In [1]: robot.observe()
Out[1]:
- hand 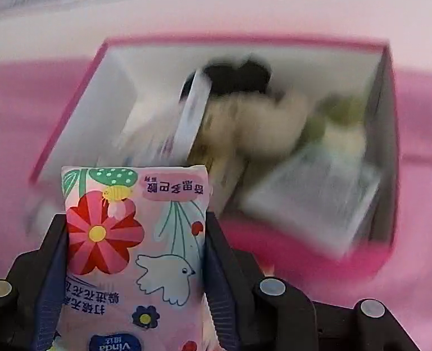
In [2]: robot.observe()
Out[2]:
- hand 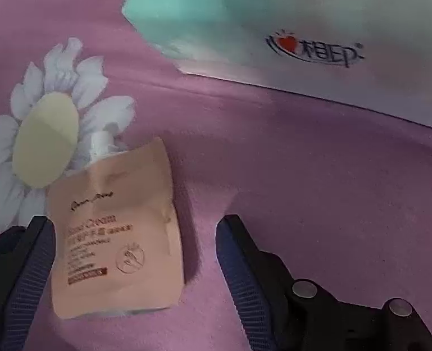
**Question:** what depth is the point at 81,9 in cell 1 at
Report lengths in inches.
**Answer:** About 14.0 inches.

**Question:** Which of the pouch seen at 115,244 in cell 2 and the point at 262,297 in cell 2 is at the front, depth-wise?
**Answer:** The point at 262,297 in cell 2.

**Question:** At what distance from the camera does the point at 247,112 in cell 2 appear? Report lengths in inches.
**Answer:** About 5.0 inches.

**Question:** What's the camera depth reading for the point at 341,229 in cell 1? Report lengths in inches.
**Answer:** About 7.4 inches.

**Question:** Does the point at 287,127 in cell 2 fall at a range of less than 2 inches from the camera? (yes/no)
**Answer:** No.

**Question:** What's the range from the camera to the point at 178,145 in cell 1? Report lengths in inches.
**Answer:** About 10.1 inches.

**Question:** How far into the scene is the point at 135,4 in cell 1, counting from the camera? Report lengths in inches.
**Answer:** About 13.1 inches.

